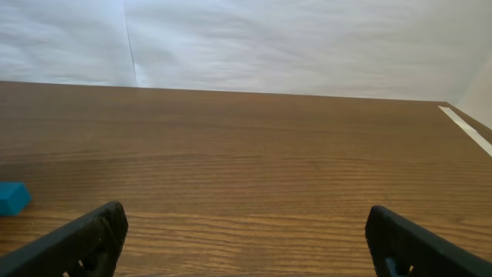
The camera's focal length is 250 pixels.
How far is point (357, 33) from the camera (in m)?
0.545
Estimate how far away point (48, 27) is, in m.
0.535
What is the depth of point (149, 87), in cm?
61.3
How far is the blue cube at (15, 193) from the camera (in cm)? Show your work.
True span ≈ 3.8 cm
Opposite edges: (15, 181), (15, 215)
Apparent span = 215 - 181 = 34 px
Distance from the camera = focal length * true span / apparent span = 250 * 3.8 / 34 = 27.9 cm
